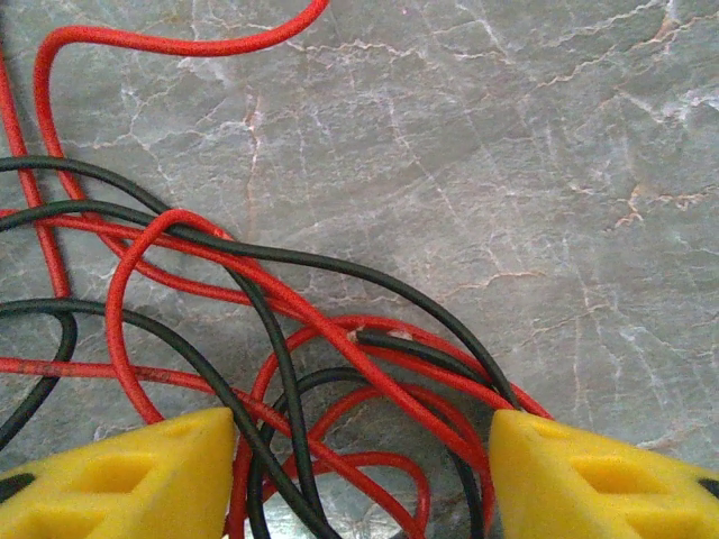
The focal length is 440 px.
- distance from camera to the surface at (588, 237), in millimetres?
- The surface at (588, 237) sits about 123 mm away.
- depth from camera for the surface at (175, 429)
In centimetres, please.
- 8.0 cm from the camera.
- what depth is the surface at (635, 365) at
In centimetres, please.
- 12.2 cm.
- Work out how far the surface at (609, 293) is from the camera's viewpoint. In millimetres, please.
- Close to 123 mm.
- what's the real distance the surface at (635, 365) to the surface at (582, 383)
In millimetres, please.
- approx 16 mm
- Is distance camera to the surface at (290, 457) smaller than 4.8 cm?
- No.
